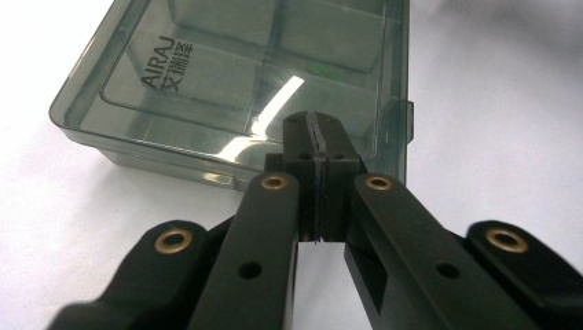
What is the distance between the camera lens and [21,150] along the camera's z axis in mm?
143

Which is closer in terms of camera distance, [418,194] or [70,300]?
[70,300]

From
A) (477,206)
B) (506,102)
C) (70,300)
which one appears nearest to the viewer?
(70,300)

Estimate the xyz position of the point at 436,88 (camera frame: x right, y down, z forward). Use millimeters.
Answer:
(98, -51, 198)

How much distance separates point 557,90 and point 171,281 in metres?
0.28

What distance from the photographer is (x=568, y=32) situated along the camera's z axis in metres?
0.24

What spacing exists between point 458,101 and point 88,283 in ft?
0.75

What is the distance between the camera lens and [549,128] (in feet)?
0.66

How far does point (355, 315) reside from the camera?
0.14m

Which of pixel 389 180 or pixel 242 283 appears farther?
pixel 389 180

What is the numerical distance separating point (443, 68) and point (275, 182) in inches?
7.08

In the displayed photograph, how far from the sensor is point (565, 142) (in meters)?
0.20

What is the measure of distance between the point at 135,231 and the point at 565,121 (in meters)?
0.28

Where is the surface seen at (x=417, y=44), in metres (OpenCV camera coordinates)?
(0.091, -0.085, 0.211)

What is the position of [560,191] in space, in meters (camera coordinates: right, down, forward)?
(0.166, 0.017, 0.181)

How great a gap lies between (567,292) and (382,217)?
0.105 ft

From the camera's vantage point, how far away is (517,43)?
0.751 feet

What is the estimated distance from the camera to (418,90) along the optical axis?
195 millimetres

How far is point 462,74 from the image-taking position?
206mm

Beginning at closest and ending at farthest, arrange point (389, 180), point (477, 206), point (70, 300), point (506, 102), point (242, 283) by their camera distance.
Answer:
point (242, 283), point (389, 180), point (70, 300), point (477, 206), point (506, 102)

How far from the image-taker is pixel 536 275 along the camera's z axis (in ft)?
0.17

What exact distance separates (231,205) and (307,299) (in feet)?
0.18

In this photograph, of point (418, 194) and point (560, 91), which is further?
point (560, 91)
